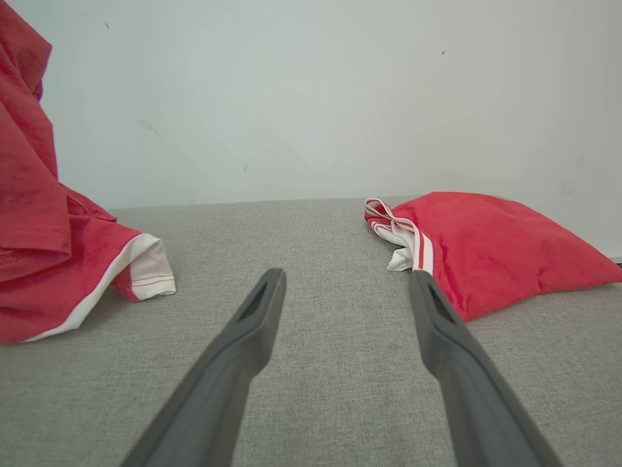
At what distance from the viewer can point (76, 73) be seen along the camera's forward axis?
565mm

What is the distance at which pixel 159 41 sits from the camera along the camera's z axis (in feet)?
1.777

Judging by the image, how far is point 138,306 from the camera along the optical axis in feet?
0.854

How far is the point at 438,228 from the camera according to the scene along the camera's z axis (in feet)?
0.908

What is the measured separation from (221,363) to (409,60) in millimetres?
614

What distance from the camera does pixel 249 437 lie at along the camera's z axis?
6.87 inches

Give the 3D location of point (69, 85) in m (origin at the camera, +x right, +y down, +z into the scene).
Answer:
(-0.407, -0.250, 0.574)

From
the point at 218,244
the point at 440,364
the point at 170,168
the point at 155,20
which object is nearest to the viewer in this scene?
the point at 440,364

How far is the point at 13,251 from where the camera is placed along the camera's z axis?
0.727ft

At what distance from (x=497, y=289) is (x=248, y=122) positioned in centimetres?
51.6

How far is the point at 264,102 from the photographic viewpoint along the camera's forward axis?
586 mm

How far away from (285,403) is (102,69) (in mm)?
623

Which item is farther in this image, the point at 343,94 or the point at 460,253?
the point at 343,94

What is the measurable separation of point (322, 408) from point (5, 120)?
0.859 feet

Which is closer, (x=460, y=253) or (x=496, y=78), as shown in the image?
(x=460, y=253)

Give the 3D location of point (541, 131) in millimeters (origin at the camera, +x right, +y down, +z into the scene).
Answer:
(477, -211, 606)

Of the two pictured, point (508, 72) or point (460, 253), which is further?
point (508, 72)

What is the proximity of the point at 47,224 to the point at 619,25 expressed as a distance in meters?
0.891

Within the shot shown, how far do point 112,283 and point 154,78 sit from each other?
44.4cm

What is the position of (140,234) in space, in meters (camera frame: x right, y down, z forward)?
(-0.127, 0.001, 0.255)

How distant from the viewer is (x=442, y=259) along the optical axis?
0.242 metres

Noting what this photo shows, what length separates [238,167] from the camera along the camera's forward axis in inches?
25.36

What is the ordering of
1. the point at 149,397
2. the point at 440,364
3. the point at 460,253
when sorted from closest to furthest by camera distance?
the point at 440,364
the point at 149,397
the point at 460,253
